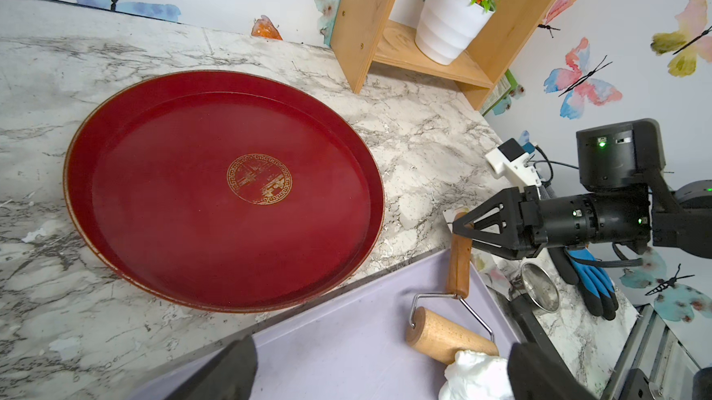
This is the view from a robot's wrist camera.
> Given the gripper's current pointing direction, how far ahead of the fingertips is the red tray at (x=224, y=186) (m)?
0.209 m in the pointing direction.
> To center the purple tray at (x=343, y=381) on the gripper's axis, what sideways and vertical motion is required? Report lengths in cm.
You'd move 3.4 cm left and 16.1 cm down.
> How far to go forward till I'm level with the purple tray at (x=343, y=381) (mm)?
It's 88 mm.
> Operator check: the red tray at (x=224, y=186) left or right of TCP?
Left for the red tray at (x=224, y=186).
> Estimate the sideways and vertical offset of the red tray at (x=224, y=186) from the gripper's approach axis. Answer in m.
You'd move 0.170 m left and 0.033 m down.
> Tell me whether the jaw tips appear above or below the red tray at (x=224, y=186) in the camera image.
In the camera image, the jaw tips are below the red tray at (x=224, y=186).
